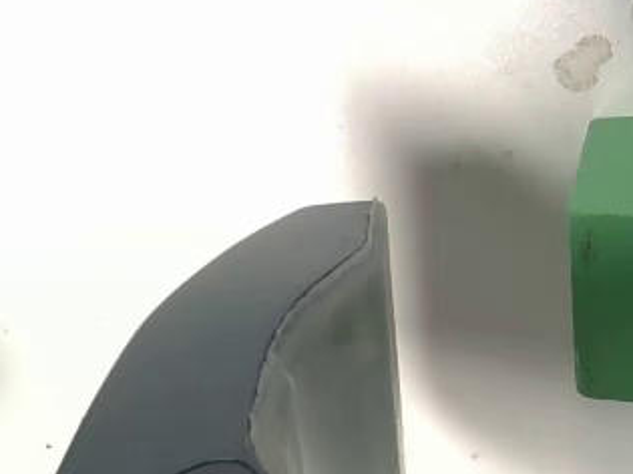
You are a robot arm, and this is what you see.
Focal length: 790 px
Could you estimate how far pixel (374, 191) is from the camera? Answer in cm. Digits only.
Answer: 18.5
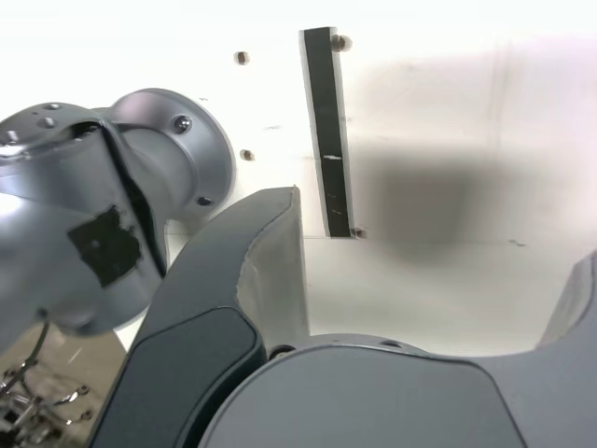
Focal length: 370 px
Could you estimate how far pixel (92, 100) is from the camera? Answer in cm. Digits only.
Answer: 27.4
